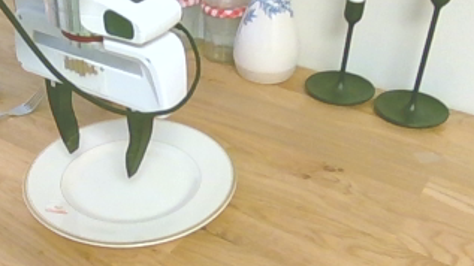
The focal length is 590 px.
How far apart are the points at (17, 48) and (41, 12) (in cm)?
6.3
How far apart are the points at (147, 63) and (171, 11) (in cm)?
5.2
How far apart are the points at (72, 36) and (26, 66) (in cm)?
10.4
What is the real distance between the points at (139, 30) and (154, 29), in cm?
1.5
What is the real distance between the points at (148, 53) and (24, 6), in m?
0.16
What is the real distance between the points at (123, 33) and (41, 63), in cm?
14.2
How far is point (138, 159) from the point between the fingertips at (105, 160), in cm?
5.7
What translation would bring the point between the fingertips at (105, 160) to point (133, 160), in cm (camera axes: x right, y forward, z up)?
3.6, -4.5, -0.3
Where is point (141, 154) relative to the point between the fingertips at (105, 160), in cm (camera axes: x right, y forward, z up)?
4.4, -3.9, 0.4
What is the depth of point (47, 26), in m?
0.58
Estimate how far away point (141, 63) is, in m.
0.54
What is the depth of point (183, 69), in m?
0.56
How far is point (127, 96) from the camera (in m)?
0.57
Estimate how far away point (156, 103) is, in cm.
55.6
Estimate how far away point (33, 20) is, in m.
0.59
